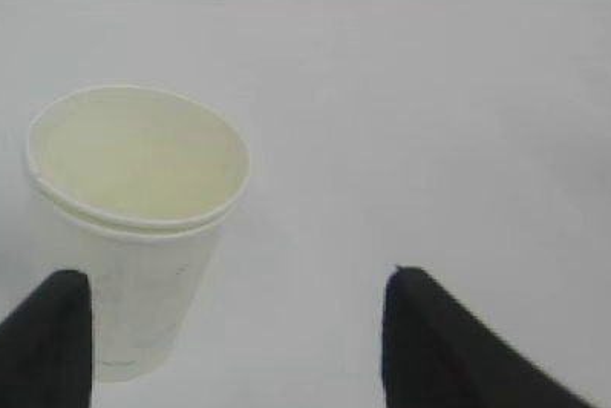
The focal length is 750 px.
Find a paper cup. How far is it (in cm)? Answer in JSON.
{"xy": [138, 171], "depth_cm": 27.6}
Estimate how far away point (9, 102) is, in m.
0.381
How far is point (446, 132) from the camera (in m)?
0.440
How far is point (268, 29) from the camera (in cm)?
50.3
